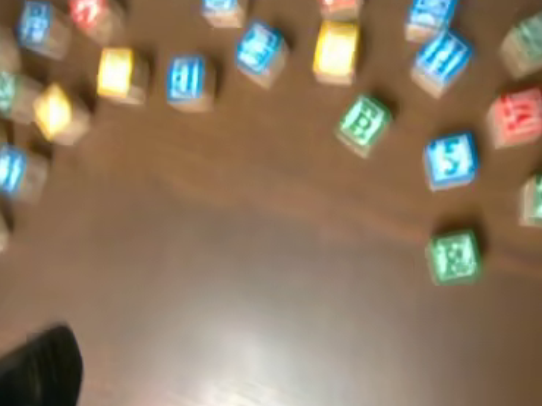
how far in front of the tool tip is the green block at (451, 248), along the approach
Measure in centimetres. Number only.
21.1
Which way is the green block at (451, 248) from the fingertips, left or right, and how far (centimetres)?
right by 10.3
how far is the blue cube at (443, 57) off the gripper centerline, left or right (centimetres)?
right by 10.1
Looking at the image, is the blue block at (448, 151) situated on the gripper's left or right?
right
Which direction, left or right, aligns the end effector with the yellow-topped cube at (339, 37)?
right
